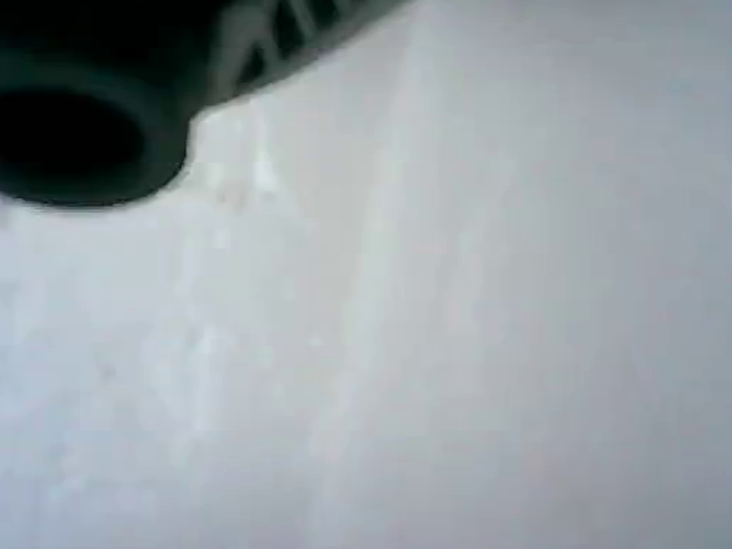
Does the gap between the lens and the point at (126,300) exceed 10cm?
Yes.
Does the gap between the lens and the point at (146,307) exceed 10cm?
Yes.
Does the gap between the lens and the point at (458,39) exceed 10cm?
Yes.
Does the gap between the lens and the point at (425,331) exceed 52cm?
No.
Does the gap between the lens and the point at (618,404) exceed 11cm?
Yes.
